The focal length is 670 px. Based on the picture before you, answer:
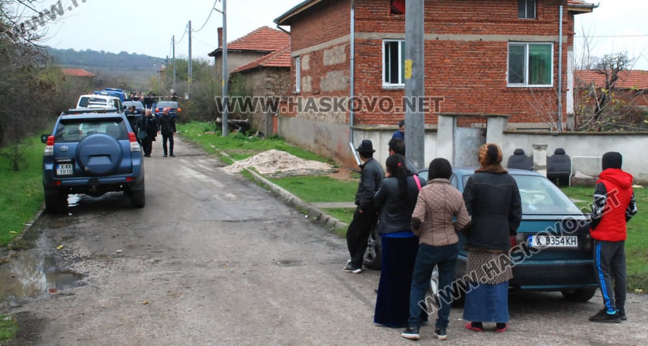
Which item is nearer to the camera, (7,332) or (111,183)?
(7,332)

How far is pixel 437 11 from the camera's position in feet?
64.2

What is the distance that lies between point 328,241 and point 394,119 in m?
9.64

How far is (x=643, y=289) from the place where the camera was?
25.4 ft

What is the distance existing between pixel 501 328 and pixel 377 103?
45.7 feet

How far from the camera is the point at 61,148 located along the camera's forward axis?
12.7 meters

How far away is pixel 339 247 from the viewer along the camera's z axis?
33.6 feet

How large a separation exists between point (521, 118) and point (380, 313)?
615 inches

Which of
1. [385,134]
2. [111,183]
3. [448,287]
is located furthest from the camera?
[385,134]

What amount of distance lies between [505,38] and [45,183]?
13.7 metres

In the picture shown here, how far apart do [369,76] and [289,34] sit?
8622 millimetres

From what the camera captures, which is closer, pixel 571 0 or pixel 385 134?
pixel 385 134

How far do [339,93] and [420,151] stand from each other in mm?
10792

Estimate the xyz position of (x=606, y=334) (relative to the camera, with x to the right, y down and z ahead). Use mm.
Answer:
(2592, 1479, 6152)

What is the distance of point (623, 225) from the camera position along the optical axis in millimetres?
6543

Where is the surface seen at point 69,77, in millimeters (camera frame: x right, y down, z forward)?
(-18674, -7000, 49062)

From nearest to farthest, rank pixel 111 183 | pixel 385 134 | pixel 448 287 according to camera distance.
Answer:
pixel 448 287 → pixel 111 183 → pixel 385 134

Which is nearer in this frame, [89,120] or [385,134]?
[89,120]

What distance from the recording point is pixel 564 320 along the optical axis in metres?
6.62

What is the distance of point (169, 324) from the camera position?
634 centimetres

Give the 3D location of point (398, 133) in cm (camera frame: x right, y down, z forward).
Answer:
(161, -86, 1445)

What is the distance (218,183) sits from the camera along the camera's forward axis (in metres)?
17.7

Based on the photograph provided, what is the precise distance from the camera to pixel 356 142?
64.1ft
